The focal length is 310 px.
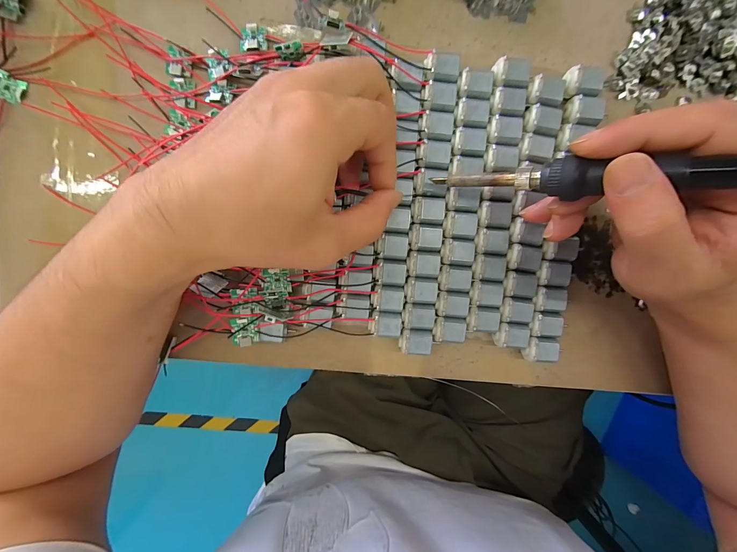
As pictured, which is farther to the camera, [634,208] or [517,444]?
[517,444]

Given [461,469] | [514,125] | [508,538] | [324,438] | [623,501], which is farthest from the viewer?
[623,501]

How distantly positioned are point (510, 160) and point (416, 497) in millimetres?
298

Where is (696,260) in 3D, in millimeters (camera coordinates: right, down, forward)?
(143, -7, 135)

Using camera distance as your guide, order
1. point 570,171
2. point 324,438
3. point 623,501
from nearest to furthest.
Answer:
1. point 570,171
2. point 324,438
3. point 623,501

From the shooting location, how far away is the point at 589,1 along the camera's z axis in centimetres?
22.6

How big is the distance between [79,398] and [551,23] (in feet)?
1.303

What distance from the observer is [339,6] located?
8.50 inches

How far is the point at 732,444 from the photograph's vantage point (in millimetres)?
215

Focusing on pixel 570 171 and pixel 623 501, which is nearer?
pixel 570 171

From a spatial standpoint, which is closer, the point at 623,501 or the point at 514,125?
the point at 514,125

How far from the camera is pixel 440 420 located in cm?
35.2

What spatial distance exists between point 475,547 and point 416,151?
30.4 centimetres

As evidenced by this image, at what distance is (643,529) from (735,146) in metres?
1.554

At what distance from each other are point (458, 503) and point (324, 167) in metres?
0.313

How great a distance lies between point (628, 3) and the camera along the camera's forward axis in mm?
226

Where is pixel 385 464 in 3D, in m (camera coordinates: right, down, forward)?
(0.019, 0.208, 0.342)

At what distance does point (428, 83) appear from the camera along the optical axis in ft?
0.694

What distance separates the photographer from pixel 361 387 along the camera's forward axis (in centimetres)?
35.4

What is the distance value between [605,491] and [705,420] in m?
1.378

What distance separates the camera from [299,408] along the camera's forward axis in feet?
1.290

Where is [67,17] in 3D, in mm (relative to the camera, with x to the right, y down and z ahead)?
(-206, -177, 211)

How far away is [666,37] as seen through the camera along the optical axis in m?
0.221
